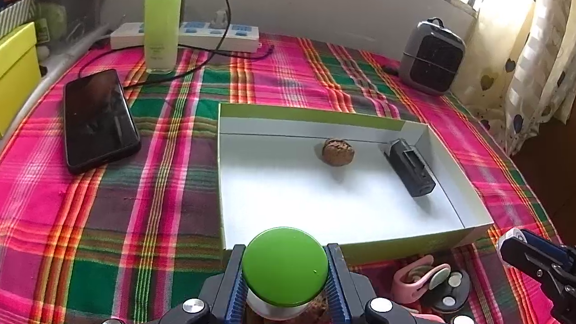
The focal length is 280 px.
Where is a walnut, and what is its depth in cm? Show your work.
Position in the image: (338, 152)
Endpoints: (321, 149), (353, 156)
Apparent span = sqrt((353 - 321)**2 + (156 - 149)**2) = 33 px
Actual span ~ 3.1 cm
Depth = focal length * actual span / apparent span = 280 * 3.1 / 33 = 26.3 cm
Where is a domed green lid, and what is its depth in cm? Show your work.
Position in the image: (284, 265)
Endpoints: (242, 267), (327, 267)
Apparent span = 327 - 242 = 85 px
Actual span ~ 3.2 cm
Depth = focal length * actual span / apparent span = 280 * 3.2 / 85 = 10.5 cm
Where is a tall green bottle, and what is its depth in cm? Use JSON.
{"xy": [161, 19], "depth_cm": 27.0}
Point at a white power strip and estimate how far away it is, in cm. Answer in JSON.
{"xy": [195, 35], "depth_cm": 37.7}
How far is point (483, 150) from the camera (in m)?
0.377
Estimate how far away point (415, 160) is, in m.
0.266
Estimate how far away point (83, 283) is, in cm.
13.8
